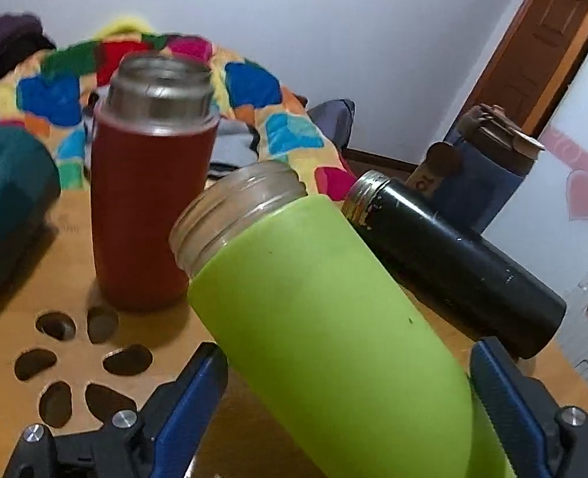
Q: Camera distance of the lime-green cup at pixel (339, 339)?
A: 9.5 centimeters.
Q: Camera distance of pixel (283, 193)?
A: 10.9 centimeters.
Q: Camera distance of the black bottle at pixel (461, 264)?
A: 25.7 centimeters.
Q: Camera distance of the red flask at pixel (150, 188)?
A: 14.4 centimeters.
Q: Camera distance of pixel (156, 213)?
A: 15.3 centimeters.
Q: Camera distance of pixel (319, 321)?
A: 9.6 centimeters.
